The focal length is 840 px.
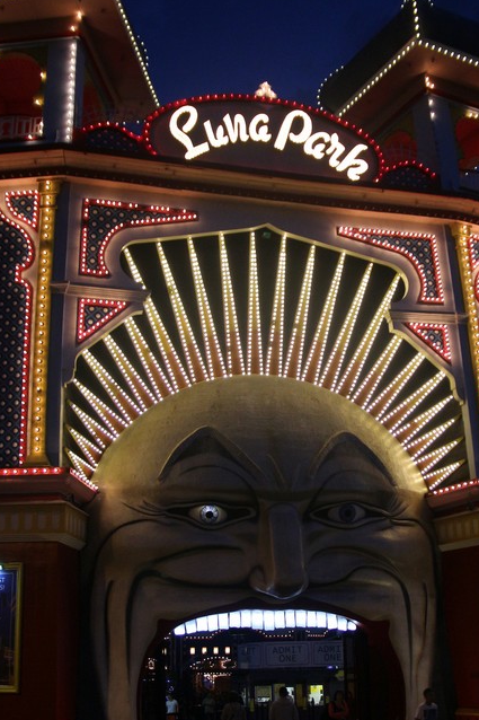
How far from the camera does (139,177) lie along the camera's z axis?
16590mm

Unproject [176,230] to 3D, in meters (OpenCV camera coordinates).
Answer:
(-1.23, -2.53, 16.66)

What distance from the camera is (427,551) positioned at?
601 inches

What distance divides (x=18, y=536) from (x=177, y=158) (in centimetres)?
789

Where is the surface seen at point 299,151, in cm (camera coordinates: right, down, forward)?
(126, -437, 1785)

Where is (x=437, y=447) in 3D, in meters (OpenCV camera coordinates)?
(4.02, 1.77, 16.86)

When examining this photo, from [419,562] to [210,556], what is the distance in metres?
3.96

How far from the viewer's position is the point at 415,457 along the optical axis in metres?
16.7

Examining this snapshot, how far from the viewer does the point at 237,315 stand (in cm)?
1684

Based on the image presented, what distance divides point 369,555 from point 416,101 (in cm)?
1139

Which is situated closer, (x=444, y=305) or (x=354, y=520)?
(x=354, y=520)

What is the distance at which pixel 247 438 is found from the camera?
14.5 m

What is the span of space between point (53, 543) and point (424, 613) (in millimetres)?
6643

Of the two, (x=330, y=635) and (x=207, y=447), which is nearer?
(x=207, y=447)

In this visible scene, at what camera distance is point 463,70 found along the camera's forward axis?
1989 cm

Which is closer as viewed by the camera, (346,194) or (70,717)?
(70,717)

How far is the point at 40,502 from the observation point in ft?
44.3

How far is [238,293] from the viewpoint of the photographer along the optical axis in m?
17.1

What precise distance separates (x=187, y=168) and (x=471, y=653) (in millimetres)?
10621

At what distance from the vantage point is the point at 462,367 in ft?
56.0

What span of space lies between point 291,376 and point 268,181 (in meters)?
3.99

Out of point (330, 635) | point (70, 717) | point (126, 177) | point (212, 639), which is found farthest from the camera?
point (212, 639)

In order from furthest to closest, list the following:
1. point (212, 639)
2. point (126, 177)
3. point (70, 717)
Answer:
point (212, 639), point (126, 177), point (70, 717)
